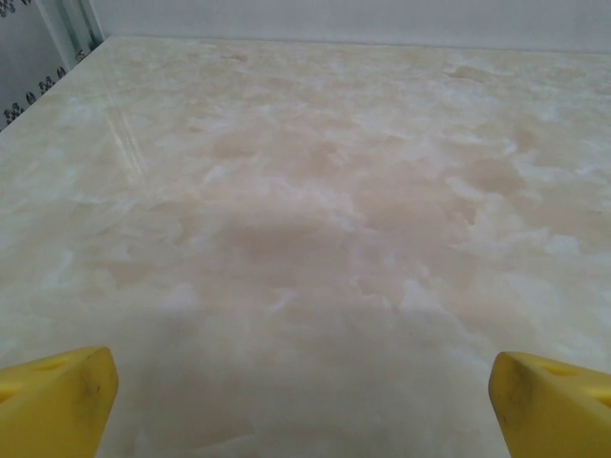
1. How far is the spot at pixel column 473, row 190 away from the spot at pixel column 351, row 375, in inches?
around 5.6 in
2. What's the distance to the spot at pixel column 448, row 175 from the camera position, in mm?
around 238 mm
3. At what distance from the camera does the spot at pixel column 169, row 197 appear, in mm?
around 225 mm
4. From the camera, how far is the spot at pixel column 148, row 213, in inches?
around 8.5 in
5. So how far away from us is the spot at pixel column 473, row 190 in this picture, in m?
around 0.228 m
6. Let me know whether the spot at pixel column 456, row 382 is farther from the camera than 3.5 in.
yes
